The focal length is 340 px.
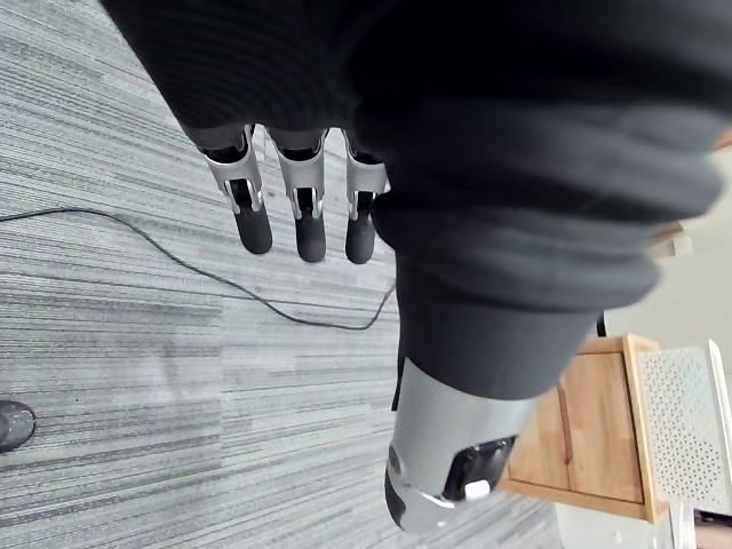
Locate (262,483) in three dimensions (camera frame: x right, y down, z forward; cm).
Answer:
(-20.4, 35.9, 63.3)

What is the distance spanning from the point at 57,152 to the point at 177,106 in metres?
0.641

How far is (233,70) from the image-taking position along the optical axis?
2.61 inches

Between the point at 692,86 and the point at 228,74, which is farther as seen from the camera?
the point at 228,74

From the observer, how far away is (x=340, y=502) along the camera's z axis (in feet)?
2.386

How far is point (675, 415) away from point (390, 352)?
70.4 cm

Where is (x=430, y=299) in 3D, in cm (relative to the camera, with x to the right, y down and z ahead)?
(1.1, 0.3, 6.6)

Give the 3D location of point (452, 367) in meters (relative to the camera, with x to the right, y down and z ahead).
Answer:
(0.016, 0.016, 0.069)

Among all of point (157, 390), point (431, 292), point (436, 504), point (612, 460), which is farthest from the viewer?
point (612, 460)

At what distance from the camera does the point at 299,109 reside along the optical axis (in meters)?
0.077

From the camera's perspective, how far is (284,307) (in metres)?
0.730

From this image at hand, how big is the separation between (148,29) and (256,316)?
2.175 ft

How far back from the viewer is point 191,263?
620 mm

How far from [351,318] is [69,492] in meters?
0.555

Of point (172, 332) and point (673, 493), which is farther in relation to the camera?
point (673, 493)

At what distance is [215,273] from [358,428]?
1.505 feet

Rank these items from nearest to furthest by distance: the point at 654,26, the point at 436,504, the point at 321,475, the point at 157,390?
the point at 654,26 → the point at 436,504 → the point at 157,390 → the point at 321,475

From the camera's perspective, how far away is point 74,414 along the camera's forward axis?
484mm

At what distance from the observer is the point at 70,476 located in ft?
1.536

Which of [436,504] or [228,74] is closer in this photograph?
[228,74]

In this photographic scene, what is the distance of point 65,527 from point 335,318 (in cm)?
53.7

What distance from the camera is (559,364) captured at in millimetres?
66

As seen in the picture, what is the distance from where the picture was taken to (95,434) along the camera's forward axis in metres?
0.494
